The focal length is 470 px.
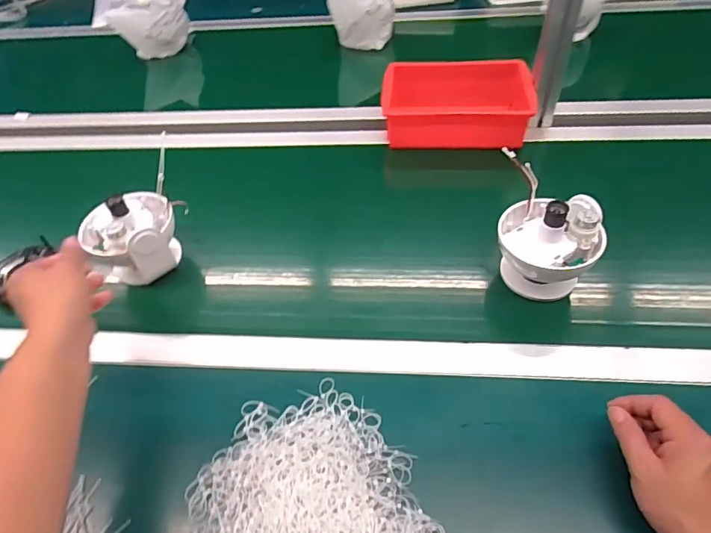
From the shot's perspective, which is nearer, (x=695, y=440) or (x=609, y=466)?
(x=695, y=440)

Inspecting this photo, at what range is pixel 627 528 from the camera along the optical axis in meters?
0.395

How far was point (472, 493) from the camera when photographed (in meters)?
0.439

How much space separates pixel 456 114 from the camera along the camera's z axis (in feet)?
2.484

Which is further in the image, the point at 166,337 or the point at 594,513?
the point at 166,337

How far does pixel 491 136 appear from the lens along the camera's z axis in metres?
0.775

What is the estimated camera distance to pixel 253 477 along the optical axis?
1.456 ft

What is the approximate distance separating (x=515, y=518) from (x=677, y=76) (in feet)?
4.709

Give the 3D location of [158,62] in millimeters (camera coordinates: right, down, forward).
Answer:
(-469, -486, 1129)

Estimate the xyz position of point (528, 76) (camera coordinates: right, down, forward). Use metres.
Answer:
(0.279, -0.307, 0.765)

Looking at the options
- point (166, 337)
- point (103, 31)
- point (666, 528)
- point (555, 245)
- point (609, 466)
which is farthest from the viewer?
point (103, 31)

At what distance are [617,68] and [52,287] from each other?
5.125 ft

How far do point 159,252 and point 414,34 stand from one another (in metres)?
0.953

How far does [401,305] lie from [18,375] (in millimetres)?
450

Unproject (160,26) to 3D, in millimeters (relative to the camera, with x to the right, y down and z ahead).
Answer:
(-427, -527, 1041)

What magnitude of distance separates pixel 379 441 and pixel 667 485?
0.800 feet

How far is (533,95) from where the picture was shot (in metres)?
0.729

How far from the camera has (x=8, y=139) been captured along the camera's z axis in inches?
36.34

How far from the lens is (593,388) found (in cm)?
55.5

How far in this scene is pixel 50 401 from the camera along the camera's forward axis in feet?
1.272

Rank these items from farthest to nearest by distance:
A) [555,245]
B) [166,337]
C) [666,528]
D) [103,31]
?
[103,31] > [166,337] > [555,245] > [666,528]

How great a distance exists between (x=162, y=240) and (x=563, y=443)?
50.9 cm
